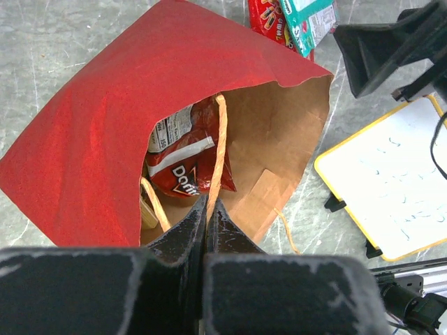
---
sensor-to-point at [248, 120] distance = 35.4 cm
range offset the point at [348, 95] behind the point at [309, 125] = 25.6 cm
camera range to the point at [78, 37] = 39.3 cm
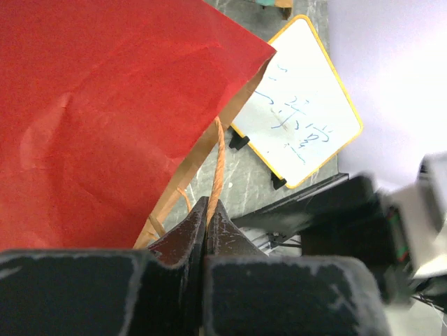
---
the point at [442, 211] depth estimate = 16.0 cm
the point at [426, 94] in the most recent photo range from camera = 65.1 cm
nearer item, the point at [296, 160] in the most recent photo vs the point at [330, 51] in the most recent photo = the point at [296, 160] in the most recent photo
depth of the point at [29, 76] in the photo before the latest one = 37.9 cm
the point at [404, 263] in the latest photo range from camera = 18.0 cm
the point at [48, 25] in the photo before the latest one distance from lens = 38.1 cm
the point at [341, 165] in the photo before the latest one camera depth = 48.9 cm
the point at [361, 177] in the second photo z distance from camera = 20.7 cm
